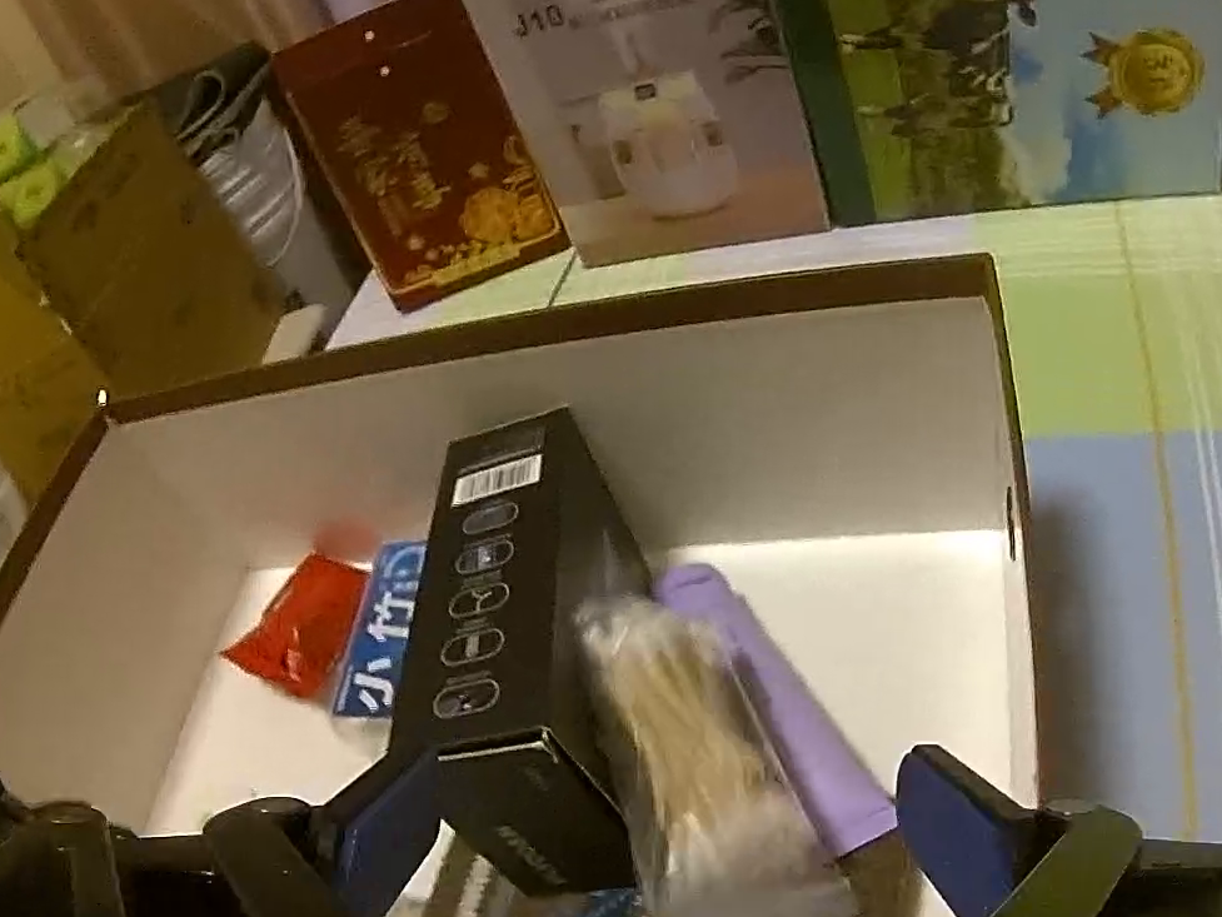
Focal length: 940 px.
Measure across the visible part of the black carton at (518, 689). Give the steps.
Actual size: about 14.0 cm
Endpoints: (508, 878), (533, 418)
Size in the image = sqrt((533 - 508)^2 + (878 - 418)^2) = 461 px
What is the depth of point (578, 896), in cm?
25.8
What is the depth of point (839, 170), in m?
0.422
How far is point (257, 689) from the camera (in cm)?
37.4
